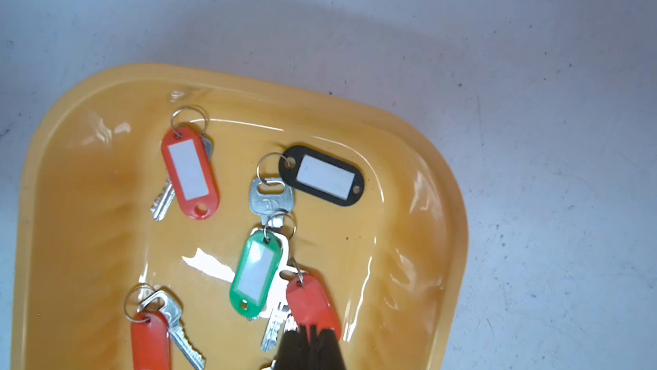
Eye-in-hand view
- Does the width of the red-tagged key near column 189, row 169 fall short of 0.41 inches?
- Nope.
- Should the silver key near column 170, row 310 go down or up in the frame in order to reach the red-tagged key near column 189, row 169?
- Up.
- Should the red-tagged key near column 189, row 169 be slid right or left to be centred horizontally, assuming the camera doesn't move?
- Right.
